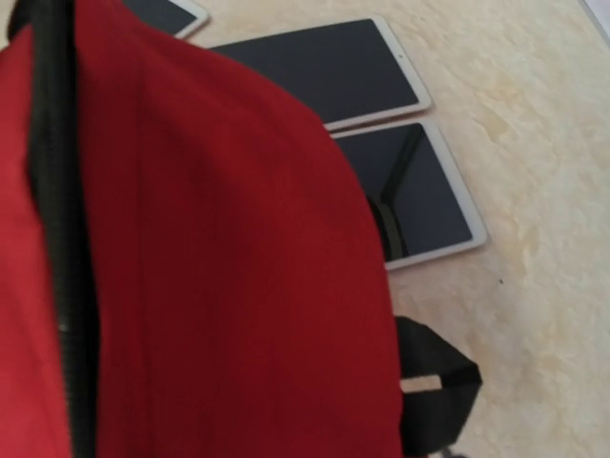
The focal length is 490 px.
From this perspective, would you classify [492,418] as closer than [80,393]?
No

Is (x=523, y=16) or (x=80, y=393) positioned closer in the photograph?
(x=80, y=393)

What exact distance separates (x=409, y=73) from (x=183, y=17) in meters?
0.217

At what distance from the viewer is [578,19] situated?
0.485 meters

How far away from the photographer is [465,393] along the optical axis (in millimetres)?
205

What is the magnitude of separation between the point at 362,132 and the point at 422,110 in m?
0.064

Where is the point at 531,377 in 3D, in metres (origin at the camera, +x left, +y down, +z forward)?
(-0.165, 0.106, 0.321)

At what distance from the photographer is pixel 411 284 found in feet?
1.130

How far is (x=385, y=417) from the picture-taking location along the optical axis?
0.151 metres

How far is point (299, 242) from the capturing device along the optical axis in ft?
0.436

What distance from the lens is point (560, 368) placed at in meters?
0.324

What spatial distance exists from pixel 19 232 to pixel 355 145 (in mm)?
320

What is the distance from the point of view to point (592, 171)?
39.8 centimetres

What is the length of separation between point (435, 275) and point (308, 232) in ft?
0.771

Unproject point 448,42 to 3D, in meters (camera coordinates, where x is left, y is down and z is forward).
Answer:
(-0.145, -0.183, 0.449)

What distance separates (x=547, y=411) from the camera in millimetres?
311

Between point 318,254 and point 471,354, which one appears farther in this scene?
point 471,354
